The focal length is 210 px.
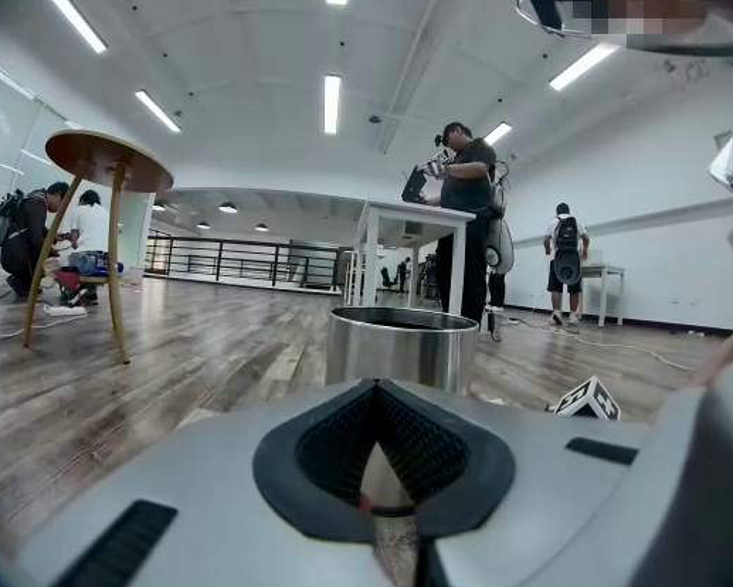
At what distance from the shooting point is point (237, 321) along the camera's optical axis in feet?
4.465

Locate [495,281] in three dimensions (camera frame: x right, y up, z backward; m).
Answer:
(2.424, 0.205, -3.658)

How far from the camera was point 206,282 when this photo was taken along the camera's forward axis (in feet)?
12.579

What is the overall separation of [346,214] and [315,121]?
236.8cm

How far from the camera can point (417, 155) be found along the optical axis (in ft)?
13.991

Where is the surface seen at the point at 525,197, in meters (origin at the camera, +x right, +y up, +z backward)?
(3.293, 1.951, -3.563)

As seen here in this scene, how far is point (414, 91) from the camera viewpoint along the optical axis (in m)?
2.506

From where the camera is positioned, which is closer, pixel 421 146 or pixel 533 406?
pixel 533 406

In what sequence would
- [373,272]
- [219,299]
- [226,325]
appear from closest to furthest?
[373,272] < [226,325] < [219,299]

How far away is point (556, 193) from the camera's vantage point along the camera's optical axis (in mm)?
2842

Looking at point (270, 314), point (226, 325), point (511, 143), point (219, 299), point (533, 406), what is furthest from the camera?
point (511, 143)

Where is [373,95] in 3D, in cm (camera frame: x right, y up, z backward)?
(9.9, 334.6, -280.0)

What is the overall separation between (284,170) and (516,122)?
4.619 meters

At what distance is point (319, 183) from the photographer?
416.7 cm

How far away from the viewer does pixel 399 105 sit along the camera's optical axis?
2.939 m

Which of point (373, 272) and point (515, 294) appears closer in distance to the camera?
point (373, 272)

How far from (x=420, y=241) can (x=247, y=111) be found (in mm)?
4578

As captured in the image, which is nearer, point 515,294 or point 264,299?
point 264,299

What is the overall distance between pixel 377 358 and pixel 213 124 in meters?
5.981

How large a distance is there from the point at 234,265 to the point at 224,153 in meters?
2.580

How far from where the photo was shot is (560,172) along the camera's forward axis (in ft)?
8.717

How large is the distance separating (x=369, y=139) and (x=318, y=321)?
4255mm

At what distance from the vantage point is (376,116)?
8.530 feet
